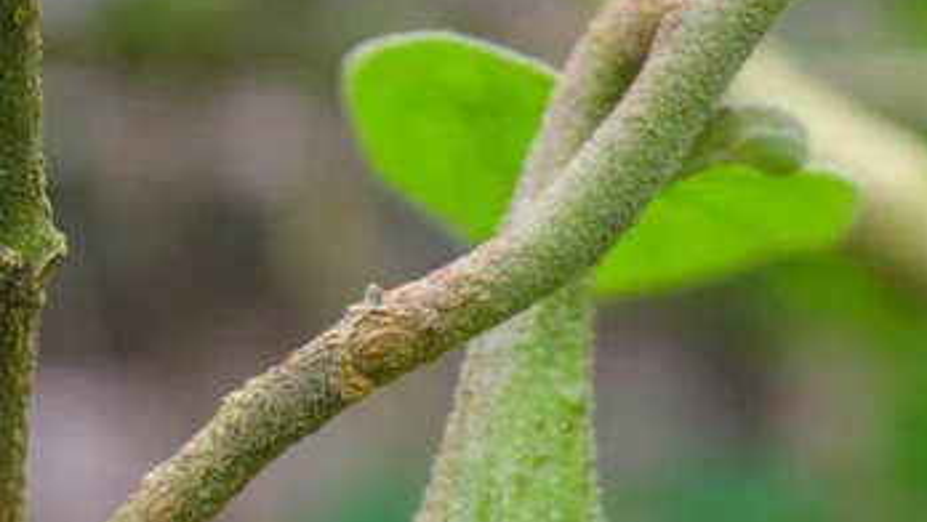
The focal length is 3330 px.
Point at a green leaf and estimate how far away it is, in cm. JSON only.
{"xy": [486, 145], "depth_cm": 34.0}
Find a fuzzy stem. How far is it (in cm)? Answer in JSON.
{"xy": [542, 344], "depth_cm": 30.6}
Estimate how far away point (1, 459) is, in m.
0.27
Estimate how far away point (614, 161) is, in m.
0.27
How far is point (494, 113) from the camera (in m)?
0.33
